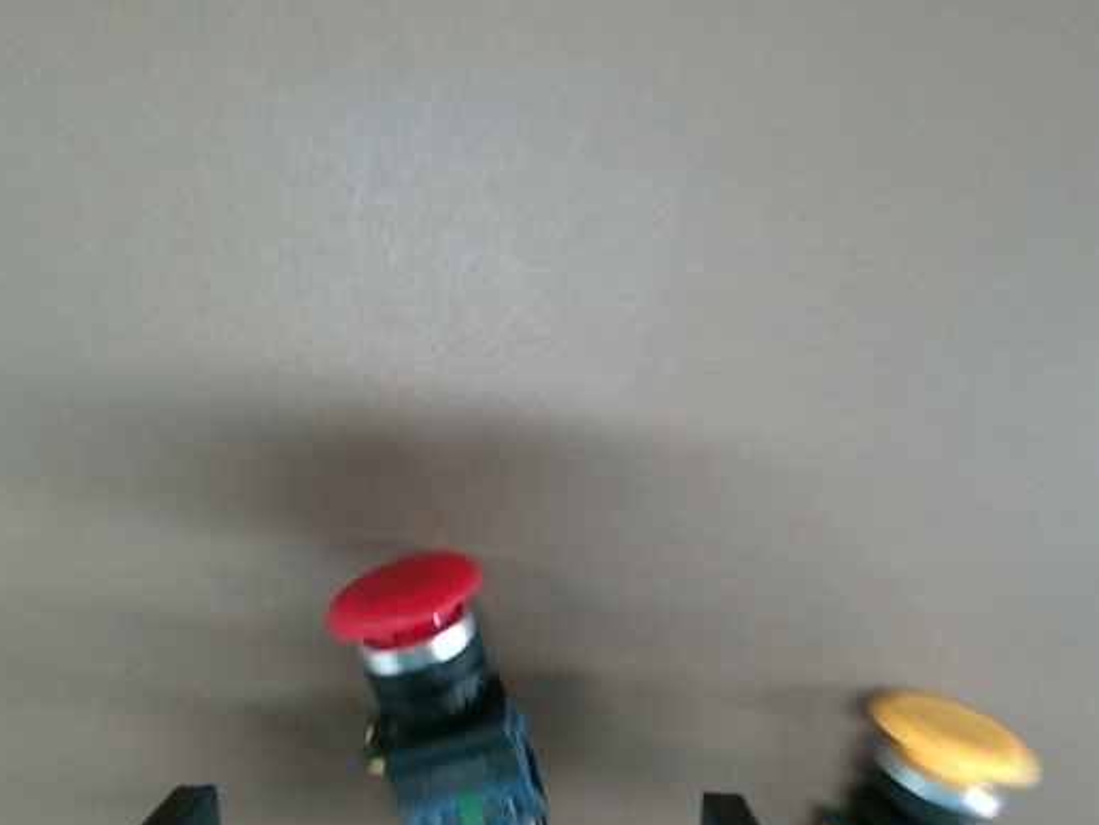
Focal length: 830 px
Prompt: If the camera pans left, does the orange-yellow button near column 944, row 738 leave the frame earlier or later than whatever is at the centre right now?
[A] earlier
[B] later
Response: A

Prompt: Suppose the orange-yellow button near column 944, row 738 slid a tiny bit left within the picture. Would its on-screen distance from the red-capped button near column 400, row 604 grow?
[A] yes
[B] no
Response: B

